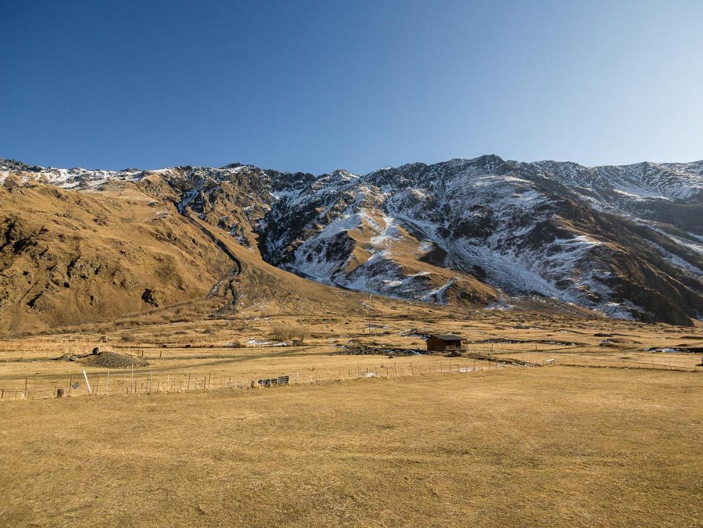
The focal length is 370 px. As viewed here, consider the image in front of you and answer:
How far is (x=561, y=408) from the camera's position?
26.7m

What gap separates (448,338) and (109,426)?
2335 inches

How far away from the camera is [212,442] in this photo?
19715 millimetres

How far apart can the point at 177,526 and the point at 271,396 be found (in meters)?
20.0

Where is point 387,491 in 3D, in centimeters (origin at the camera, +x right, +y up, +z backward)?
(139, -874, -1399)

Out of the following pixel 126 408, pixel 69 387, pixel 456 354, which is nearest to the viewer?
pixel 126 408

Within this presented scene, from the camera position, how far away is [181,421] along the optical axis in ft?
78.0

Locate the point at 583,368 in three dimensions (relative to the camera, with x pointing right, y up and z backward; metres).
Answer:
(31.92, -14.51, -49.45)

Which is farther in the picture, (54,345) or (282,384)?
(54,345)

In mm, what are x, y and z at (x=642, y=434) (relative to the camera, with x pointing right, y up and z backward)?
(16419, -9672, -20246)

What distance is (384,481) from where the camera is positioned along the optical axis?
14.9 metres

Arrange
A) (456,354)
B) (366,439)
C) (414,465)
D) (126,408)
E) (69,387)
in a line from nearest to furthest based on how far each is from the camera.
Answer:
1. (414,465)
2. (366,439)
3. (126,408)
4. (69,387)
5. (456,354)

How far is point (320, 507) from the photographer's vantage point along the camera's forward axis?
1294 centimetres

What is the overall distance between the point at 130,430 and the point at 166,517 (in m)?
11.8

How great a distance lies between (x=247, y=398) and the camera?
1216 inches

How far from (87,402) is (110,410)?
13.2 feet

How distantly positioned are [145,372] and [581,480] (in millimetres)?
48713

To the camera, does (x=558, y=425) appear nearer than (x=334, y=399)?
Yes

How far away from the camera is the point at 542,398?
3046cm

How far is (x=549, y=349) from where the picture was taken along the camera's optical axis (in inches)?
2965

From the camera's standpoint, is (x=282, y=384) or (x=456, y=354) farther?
(x=456, y=354)

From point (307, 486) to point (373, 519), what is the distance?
3501mm

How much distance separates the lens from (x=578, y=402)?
2863 centimetres
